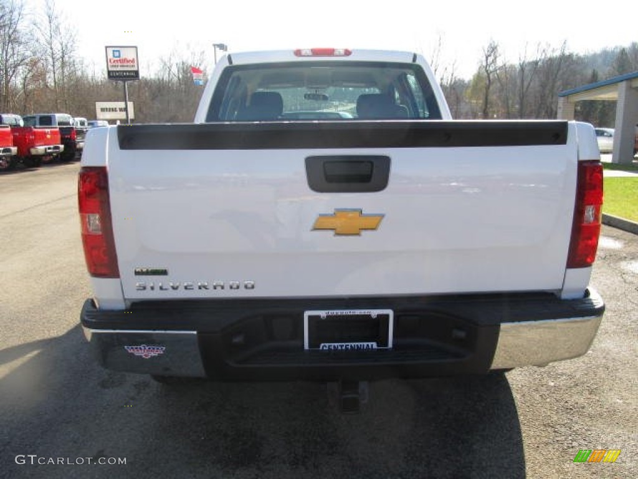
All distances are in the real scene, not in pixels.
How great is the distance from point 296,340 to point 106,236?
3.07 feet

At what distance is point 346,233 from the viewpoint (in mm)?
2180

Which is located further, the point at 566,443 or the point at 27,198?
the point at 27,198

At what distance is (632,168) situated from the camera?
17.9 metres

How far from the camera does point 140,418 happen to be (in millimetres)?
2908

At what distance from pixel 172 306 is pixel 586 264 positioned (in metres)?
1.86

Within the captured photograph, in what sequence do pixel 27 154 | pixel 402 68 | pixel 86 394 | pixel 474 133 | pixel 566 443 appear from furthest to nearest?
pixel 27 154 > pixel 402 68 > pixel 86 394 > pixel 566 443 > pixel 474 133

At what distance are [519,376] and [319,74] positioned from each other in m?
2.67

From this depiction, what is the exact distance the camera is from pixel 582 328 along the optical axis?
2250mm

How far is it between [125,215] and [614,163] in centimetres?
2192

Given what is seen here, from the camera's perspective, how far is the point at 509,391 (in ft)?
10.4

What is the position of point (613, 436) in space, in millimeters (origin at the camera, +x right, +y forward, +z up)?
(1549, 2686, -1034)

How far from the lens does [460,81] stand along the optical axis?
32.7 meters

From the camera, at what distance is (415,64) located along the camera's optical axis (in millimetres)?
4059

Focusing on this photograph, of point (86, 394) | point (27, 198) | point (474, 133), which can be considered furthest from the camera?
point (27, 198)

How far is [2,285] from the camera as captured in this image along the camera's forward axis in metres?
5.45

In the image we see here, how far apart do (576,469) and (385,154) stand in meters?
1.75

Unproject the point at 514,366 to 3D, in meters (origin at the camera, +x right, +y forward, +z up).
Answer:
(0.89, 2.32, -0.58)

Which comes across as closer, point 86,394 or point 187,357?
point 187,357

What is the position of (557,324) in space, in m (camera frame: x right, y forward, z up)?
(1.03, 2.21, -0.37)

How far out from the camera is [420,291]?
89.6 inches

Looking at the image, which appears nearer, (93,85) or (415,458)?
(415,458)

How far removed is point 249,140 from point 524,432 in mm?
2097
